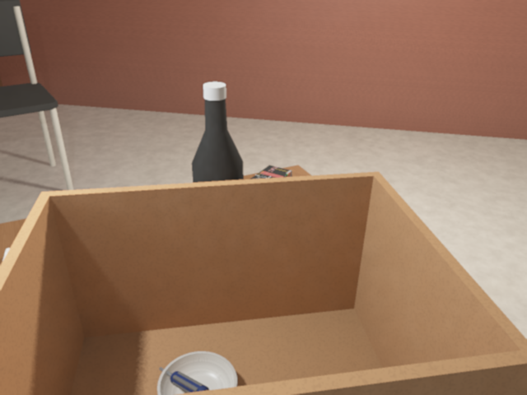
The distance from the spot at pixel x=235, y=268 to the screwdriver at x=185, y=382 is 6.2 inches.
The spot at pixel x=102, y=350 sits 23.1 inches from the camera.
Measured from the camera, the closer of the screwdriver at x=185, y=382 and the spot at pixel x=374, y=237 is the screwdriver at x=185, y=382.
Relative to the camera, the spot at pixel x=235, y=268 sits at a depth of 23.3 inches.
